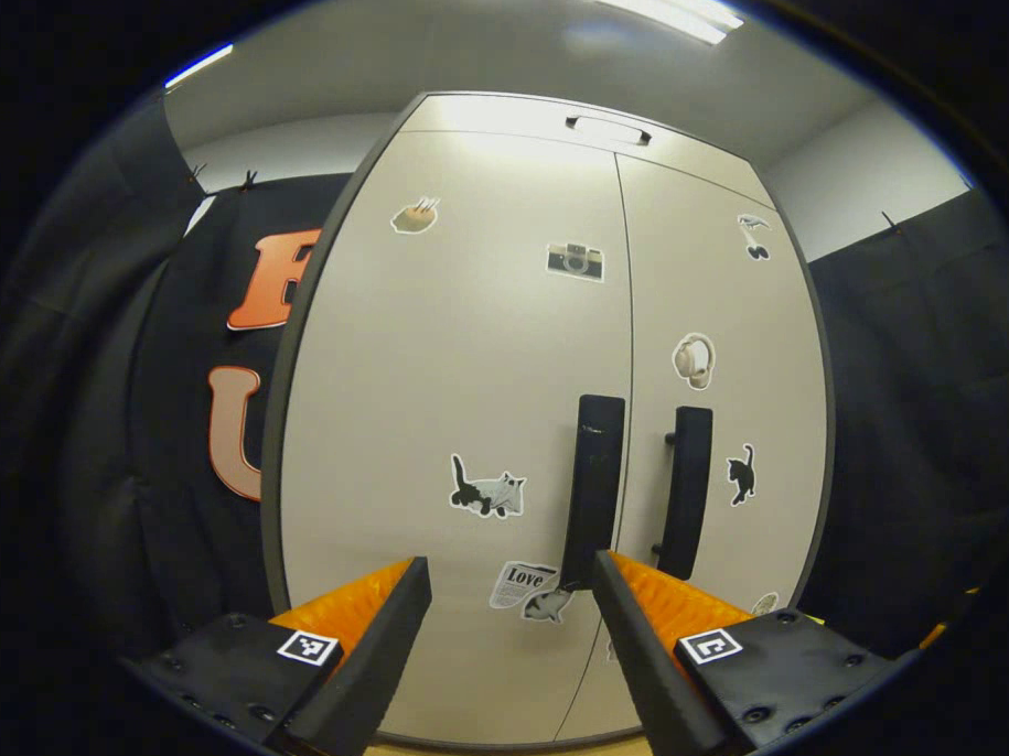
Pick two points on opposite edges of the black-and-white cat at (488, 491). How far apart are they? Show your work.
Actual size ≈ 5.4 cm
Opposite edges: (452, 479), (523, 504)
Size in pixels = √((523 - 452)² + (504 - 479)²) = 75 px
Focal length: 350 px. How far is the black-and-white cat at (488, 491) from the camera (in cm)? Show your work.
Distance = focal length × actual size / size in pixels = 350 × 5.4 / 75 = 25.2 cm
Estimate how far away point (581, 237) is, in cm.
27.8
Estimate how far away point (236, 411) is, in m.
0.638
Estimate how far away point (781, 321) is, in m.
0.285
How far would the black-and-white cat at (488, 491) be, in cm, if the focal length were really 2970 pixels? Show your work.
Distance = focal length × actual size / size in pixels = 2970 × 5.4 / 75 = 213.8 cm
